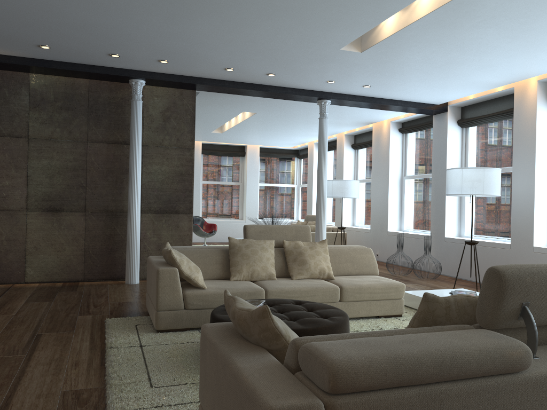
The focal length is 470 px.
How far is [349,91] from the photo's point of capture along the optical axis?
7470 millimetres

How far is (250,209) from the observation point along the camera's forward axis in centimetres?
1468

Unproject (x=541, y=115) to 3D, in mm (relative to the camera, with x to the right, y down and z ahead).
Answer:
(3779, -1267, 6670)

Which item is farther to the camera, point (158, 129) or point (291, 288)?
point (158, 129)

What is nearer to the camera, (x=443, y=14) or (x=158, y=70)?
(x=443, y=14)

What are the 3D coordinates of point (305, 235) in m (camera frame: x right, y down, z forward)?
(0.37, 0.35, 5.36)

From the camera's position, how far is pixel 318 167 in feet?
25.3

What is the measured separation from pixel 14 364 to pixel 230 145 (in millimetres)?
11771

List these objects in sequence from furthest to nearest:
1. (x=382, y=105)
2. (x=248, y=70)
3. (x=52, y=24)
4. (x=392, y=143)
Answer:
(x=392, y=143)
(x=382, y=105)
(x=248, y=70)
(x=52, y=24)

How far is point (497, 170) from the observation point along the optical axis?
20.5 ft

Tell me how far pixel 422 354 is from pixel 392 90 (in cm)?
641

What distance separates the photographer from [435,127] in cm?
867

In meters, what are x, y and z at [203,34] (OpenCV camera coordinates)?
(-0.76, -1.85, 5.13)

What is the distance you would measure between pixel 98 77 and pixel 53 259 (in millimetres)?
2631

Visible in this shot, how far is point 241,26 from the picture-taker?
4889 millimetres

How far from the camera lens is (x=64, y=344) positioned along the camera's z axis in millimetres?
3810

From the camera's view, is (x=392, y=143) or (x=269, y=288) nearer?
(x=269, y=288)

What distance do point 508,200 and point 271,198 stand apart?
341 inches

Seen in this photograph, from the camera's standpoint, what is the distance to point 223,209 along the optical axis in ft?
48.3

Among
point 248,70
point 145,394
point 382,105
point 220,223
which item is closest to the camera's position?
point 145,394

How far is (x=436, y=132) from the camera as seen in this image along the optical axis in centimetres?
864

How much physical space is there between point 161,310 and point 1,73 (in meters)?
4.43

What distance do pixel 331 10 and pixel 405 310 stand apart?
326 centimetres
